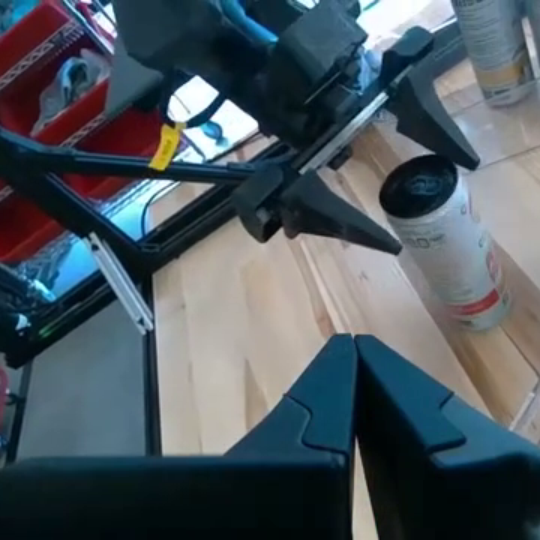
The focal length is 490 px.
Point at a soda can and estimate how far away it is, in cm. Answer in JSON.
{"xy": [504, 39], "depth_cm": 47.7}
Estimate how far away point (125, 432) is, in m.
0.566
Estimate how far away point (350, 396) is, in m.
0.075
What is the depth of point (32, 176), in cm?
58.6
